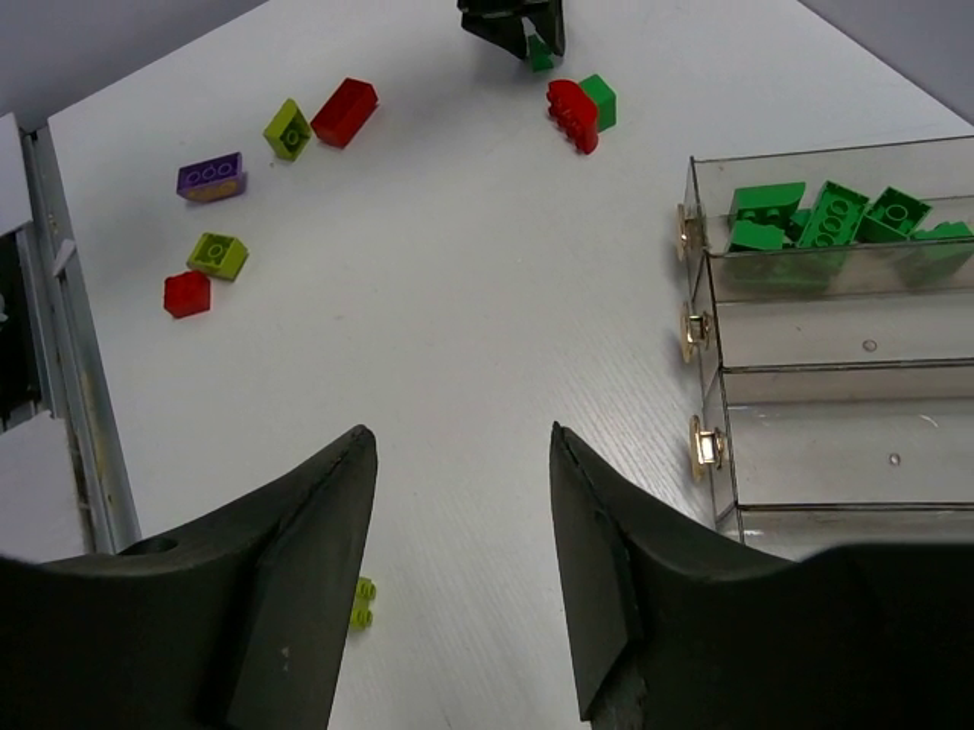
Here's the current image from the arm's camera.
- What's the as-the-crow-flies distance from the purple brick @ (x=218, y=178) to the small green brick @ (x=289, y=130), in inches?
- 3.2 inches.
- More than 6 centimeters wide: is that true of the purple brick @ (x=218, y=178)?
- No.
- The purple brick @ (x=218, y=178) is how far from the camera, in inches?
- 21.7 inches.
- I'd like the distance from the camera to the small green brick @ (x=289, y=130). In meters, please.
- 0.554 meters.
